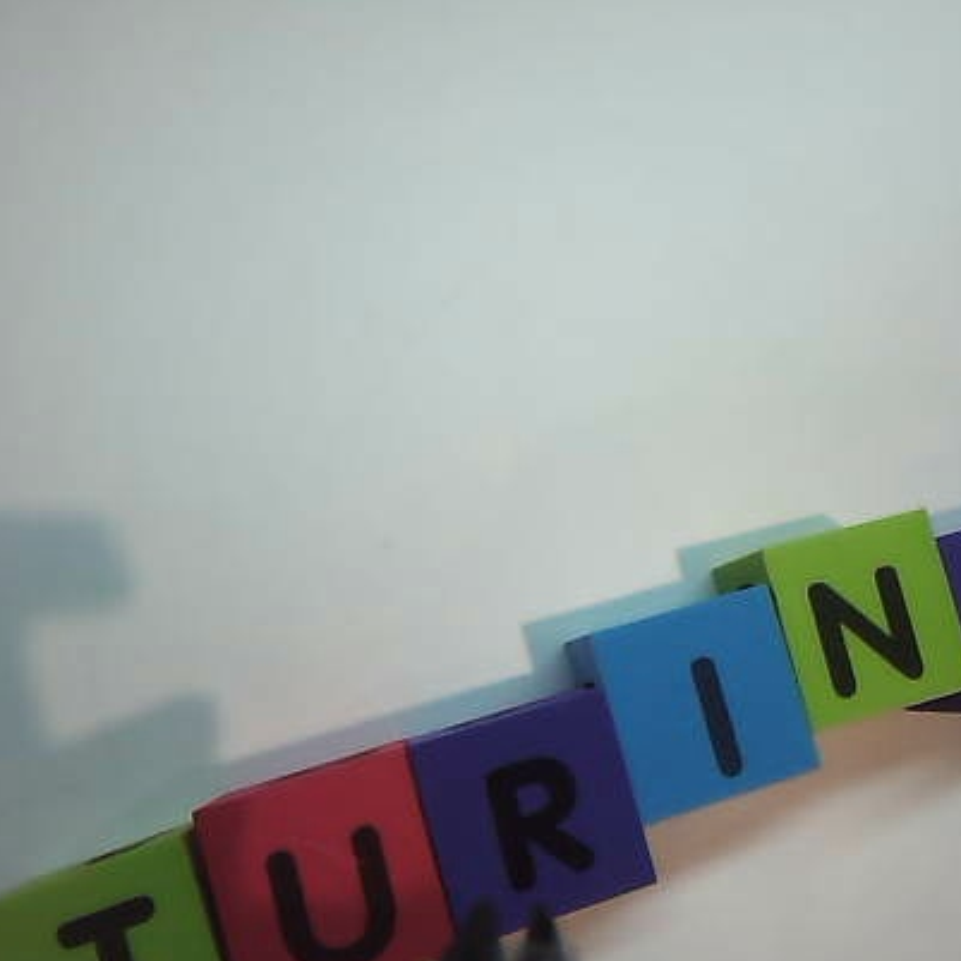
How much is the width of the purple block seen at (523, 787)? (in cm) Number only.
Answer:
5
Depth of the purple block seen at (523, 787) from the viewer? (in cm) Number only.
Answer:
27
